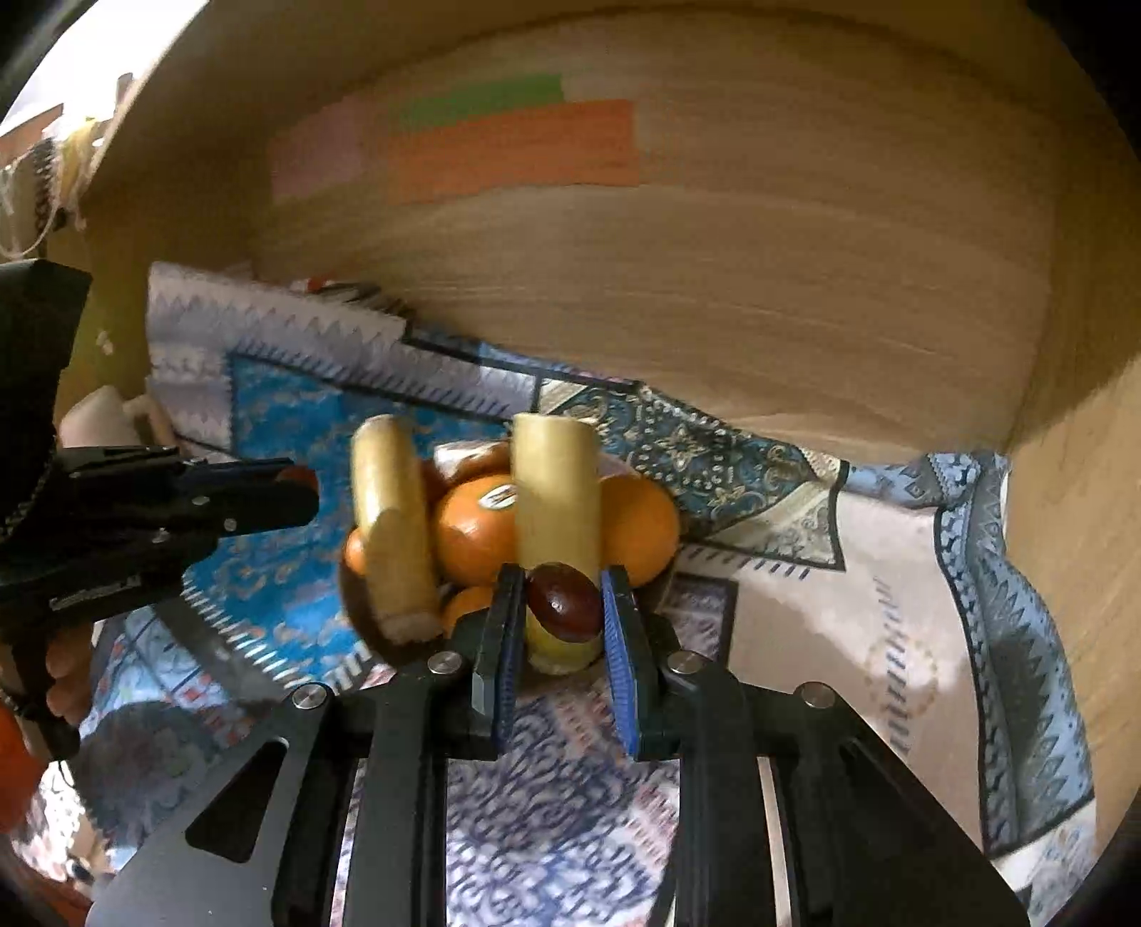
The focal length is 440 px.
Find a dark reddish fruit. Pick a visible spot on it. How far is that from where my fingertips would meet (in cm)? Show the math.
Where the fingertips would meet: at (562, 593), depth ≈ 12.9 cm
Dark reddish fruit: at (564, 600), depth ≈ 11.5 cm
Ahead = object depth − fingertip depth = 11.5 − 12.9 = -1.4 cm
Right of the fingertips ≈ 0.0 cm
Down from the fingertips ≈ -0.2 cm
Total distance = √(ahead² + right² + down²) = √((-1.4)² + 0.0² + (-0.2)²) = 1.4 cm
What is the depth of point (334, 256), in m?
0.366
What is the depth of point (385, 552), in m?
0.190
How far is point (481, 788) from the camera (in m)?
0.149
